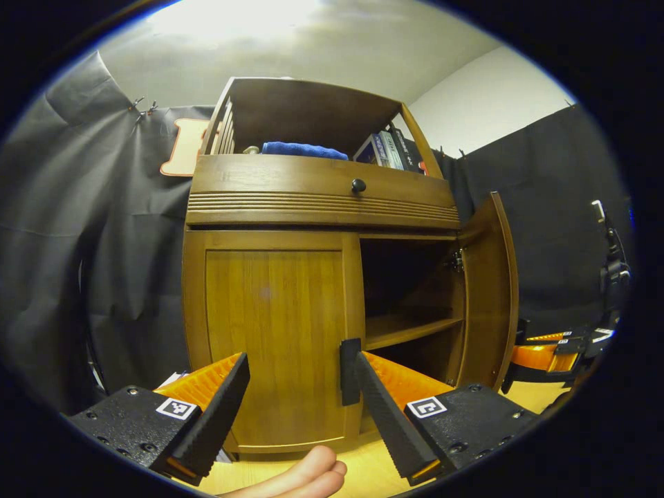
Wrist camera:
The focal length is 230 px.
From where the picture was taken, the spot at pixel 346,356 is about 29 cm away.
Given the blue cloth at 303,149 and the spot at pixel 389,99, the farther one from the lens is the spot at pixel 389,99.
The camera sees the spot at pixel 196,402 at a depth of 7 cm.
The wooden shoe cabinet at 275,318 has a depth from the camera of 28 cm.
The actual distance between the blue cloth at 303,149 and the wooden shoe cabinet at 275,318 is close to 35 cm.
